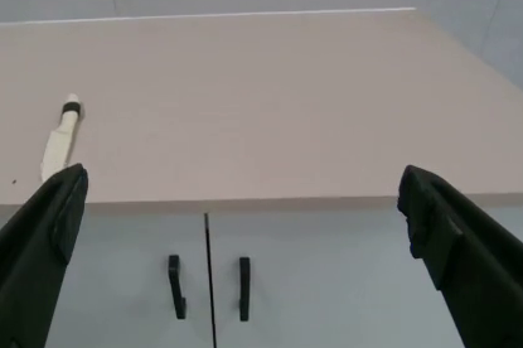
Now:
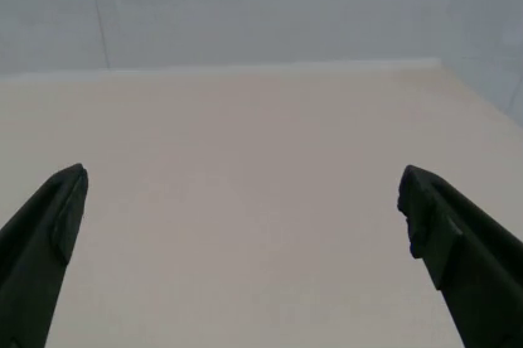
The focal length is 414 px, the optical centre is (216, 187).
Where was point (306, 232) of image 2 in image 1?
[288, 125]
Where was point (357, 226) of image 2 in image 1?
[330, 120]
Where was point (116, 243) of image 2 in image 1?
[130, 134]
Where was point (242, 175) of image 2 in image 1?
[235, 89]
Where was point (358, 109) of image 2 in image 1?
[336, 43]
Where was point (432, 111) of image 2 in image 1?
[401, 44]
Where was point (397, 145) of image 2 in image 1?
[368, 67]
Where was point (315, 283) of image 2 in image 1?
[294, 156]
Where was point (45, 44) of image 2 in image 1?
[56, 0]
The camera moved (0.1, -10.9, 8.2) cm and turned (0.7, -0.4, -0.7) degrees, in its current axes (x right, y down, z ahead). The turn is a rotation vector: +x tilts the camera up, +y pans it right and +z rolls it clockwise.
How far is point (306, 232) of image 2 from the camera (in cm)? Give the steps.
In image 1: (288, 125)
Lens distortion: small
Corrected for the turn = (288, 125) rotated by (-0.7, 0.4, 0.7) degrees = (292, 131)
Parallax in y = 131 - 232 = -101 px
Pixels from centre = 131 - 187 = -56 px
Depth = (focal length · move down - pixels from centre · move ahead) / parallax = (414 · (-10.9) - (-56) · 8.2) / (-101) = (-4512.6 - (-459.2)) / (-101) = -4053.4 / (-101) = 40.1 cm
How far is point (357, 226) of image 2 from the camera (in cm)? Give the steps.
In image 1: (330, 120)
Lens distortion: small
Corrected for the turn = (330, 120) rotated by (-0.7, 0.4, 0.7) degrees = (334, 126)
Parallax in y = 126 - 226 = -100 px
Pixels from centre = 126 - 187 = -61 px
Depth = (focal length · move down - pixels from centre · move ahead) / parallax = (414 · (-10.9) - (-61) · 8.2) / (-100) = (-4512.6 - (-500.2)) / (-100) = -4012.4 / (-100) = 40.1 cm
